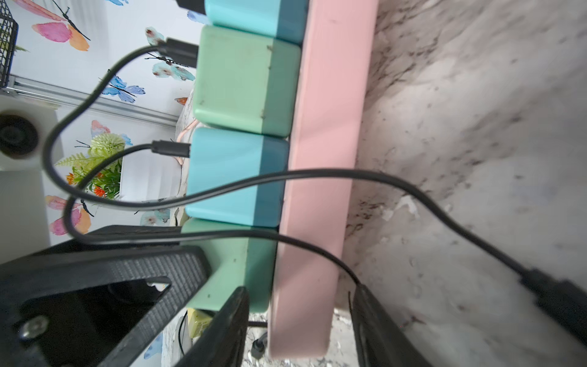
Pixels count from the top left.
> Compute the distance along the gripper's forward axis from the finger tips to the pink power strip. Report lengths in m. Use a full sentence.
The pink power strip lies ahead of the gripper tips, along the gripper axis, by 0.031 m.
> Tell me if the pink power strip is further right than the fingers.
yep
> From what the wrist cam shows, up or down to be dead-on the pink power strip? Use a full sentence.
In this camera frame, the fingers aim at the pink power strip once they move up.
